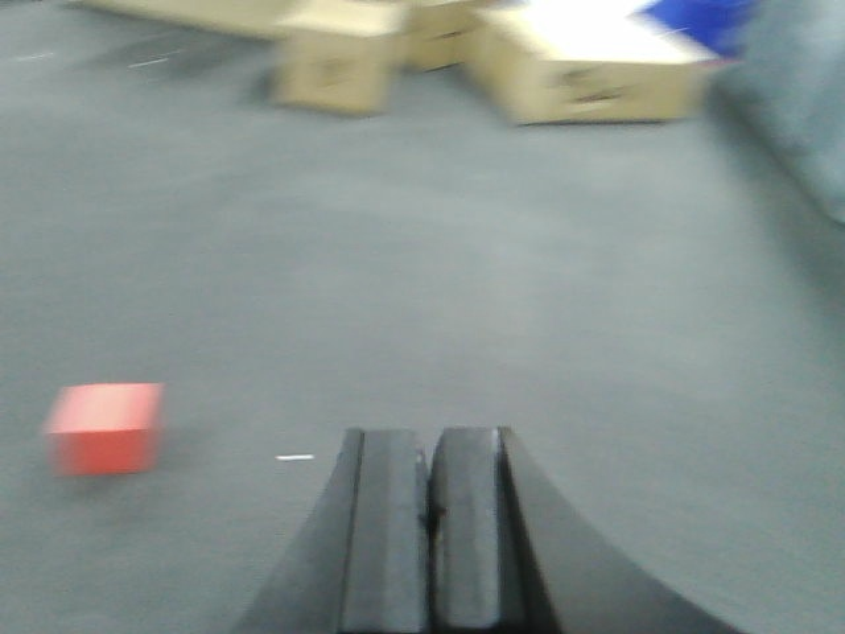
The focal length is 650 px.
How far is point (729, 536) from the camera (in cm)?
37.8
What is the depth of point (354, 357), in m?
0.46
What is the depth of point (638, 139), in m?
0.85
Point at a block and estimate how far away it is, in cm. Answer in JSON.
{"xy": [103, 425], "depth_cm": 34.5}
